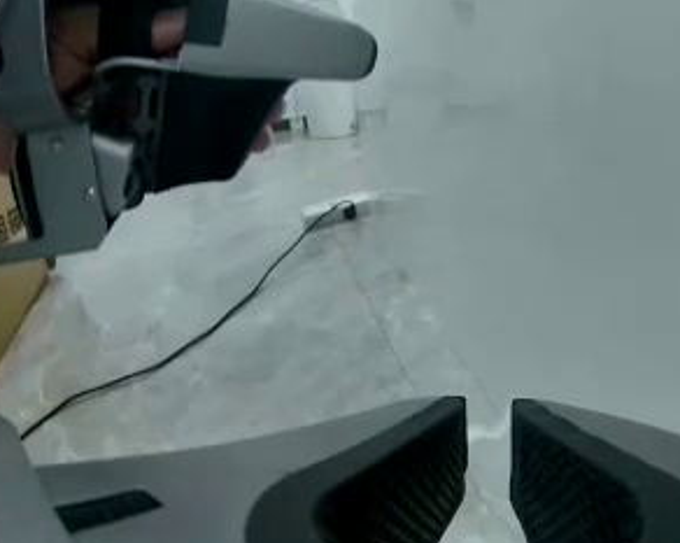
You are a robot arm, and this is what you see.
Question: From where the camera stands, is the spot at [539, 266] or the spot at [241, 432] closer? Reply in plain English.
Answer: Looks like the spot at [539, 266].

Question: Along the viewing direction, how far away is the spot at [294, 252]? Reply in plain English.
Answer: Close to 88.8 cm.

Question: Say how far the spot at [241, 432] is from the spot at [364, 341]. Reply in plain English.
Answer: 22.0 cm

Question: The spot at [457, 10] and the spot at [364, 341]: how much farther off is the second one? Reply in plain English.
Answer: Around 28.0 cm deeper.

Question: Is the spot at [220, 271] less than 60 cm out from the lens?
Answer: no

